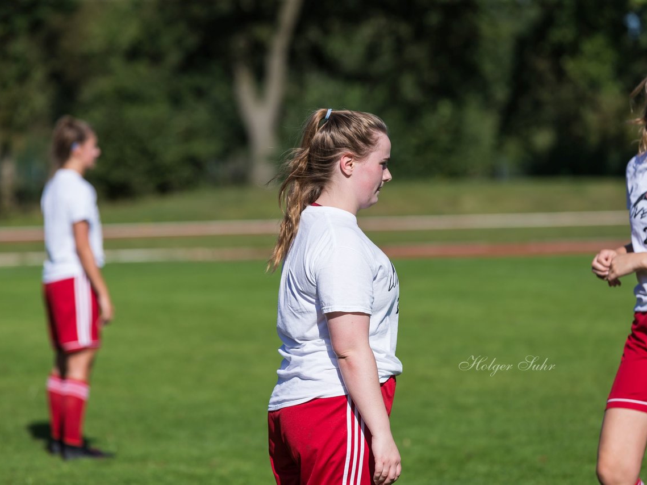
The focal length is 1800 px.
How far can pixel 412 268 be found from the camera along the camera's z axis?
115 feet

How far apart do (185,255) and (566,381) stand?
2643 cm

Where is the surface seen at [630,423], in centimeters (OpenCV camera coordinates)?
(130, 77, 763)

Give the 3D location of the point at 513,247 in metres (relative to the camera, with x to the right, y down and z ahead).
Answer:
(4.39, 0.11, 41.62)

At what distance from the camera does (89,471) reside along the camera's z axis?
37.7 feet

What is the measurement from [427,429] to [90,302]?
278cm

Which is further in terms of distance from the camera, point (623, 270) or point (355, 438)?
point (623, 270)

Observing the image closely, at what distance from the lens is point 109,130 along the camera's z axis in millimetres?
75504

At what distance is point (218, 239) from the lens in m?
49.8

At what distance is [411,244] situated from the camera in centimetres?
4544

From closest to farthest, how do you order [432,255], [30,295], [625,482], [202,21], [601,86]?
[625,482] < [30,295] < [432,255] < [601,86] < [202,21]

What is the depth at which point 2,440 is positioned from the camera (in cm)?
1303

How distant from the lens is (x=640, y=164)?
8.23 m

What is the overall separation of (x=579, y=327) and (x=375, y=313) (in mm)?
15661

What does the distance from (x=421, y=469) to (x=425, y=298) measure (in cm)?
1590

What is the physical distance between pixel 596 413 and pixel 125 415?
374cm

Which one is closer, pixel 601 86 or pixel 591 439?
pixel 591 439

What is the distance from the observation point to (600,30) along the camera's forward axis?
5956cm

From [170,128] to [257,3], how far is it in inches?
326

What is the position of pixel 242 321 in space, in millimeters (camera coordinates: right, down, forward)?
(-1062, 1036, 23751)

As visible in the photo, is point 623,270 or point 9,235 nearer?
point 623,270

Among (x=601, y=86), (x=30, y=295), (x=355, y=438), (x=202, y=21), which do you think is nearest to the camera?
(x=355, y=438)

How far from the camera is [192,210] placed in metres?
63.4
